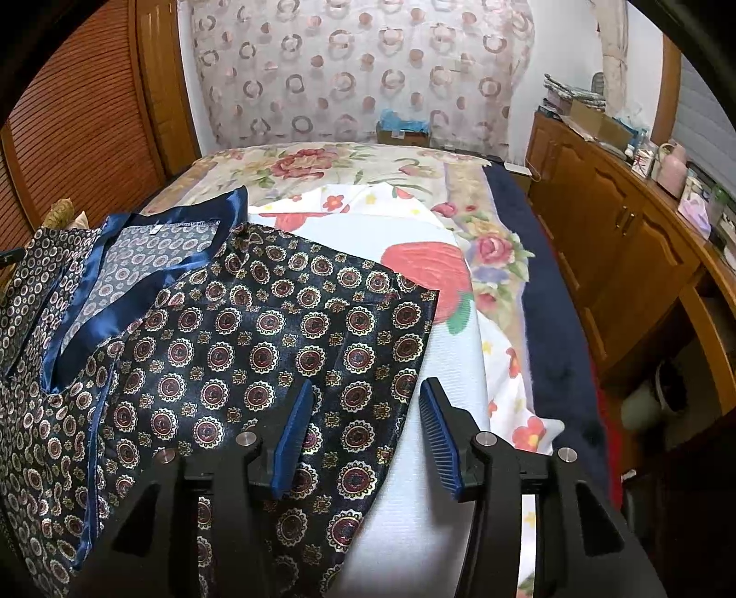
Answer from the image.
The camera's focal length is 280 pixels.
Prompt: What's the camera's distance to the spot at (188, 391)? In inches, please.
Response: Somewhere near 4.7 in.

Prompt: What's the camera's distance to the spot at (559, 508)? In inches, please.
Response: Somewhere near 1.7 in.

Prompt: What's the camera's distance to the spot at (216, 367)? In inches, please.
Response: Somewhere near 5.1 in.

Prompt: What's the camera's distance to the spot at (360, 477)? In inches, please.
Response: Somewhere near 3.9 in.

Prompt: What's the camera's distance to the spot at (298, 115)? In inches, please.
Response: Somewhere near 60.1 in.

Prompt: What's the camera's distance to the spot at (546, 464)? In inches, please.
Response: Somewhere near 2.4 in.

